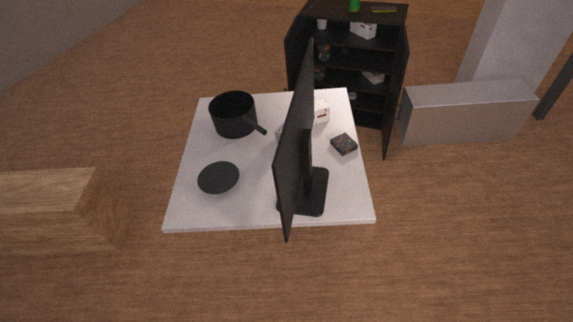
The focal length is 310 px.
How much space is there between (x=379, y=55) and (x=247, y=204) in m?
1.542

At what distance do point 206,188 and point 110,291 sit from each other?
1.031 meters

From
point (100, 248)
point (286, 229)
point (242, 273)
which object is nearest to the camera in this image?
point (286, 229)

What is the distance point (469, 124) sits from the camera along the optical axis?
2.067m

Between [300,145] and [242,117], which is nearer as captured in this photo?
[300,145]

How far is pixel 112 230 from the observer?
1792 mm

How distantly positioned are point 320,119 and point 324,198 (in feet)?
1.346

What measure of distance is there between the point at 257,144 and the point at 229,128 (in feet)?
0.440

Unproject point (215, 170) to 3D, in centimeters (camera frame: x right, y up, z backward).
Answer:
(-28.1, -3.7, -123.5)

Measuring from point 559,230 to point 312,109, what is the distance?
162.4 centimetres

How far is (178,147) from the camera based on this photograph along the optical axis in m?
2.398

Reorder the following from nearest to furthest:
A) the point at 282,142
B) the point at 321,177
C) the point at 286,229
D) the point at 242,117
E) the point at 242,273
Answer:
the point at 282,142
the point at 286,229
the point at 321,177
the point at 242,117
the point at 242,273

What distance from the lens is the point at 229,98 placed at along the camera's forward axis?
1423 mm

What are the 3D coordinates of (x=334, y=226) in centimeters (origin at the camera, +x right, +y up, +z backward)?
(28.2, -38.8, -184.2)

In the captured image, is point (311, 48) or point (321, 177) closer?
point (311, 48)

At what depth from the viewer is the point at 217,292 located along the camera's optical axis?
1.637m

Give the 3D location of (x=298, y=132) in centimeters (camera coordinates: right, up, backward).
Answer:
(3.6, 8.2, -89.2)

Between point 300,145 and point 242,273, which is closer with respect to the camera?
point 300,145

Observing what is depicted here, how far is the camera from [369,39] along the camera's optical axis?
1.969 m

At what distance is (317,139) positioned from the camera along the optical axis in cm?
131.2

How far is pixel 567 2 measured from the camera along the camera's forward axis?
75.75 inches

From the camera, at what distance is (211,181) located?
1.200 meters

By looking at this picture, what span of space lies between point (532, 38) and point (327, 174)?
197.1cm
